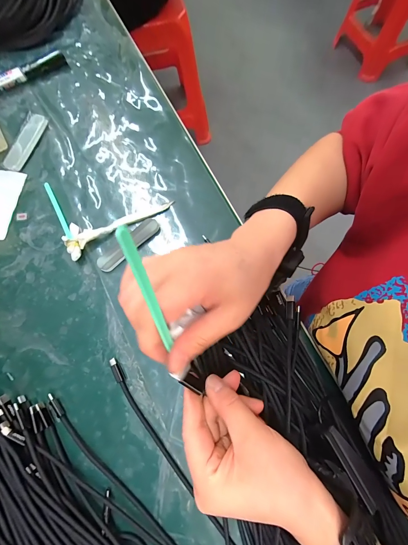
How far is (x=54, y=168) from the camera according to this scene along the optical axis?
0.363m

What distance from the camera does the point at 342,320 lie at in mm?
214

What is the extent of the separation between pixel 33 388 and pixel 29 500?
9.8 centimetres

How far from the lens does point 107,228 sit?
322 millimetres

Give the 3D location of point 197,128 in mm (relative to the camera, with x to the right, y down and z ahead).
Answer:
(-24, -717, 1348)

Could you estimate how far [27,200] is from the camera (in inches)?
13.84

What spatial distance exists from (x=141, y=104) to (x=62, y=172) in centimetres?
14.4

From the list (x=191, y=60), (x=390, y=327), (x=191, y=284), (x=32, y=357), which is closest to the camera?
(x=191, y=284)

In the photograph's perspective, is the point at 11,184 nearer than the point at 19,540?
No

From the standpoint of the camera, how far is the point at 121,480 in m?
0.244

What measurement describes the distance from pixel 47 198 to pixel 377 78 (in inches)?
87.59

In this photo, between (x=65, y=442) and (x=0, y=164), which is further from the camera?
(x=0, y=164)

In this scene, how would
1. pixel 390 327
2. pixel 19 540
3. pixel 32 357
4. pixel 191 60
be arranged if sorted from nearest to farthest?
pixel 390 327
pixel 19 540
pixel 32 357
pixel 191 60

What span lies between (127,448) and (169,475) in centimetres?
5.0

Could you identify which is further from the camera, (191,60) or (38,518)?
(191,60)

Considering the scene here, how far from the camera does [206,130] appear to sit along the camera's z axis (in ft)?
4.457

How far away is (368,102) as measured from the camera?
0.784 feet

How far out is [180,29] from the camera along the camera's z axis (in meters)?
0.961

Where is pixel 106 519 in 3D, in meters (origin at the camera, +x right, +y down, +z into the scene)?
(-0.090, 0.230, 0.227)

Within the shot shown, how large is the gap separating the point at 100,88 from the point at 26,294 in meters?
0.326

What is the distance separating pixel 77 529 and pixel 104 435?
2.88 inches

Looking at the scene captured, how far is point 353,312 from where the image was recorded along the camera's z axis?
0.203 m

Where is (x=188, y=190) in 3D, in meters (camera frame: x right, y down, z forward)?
(-0.018, -0.105, 0.342)
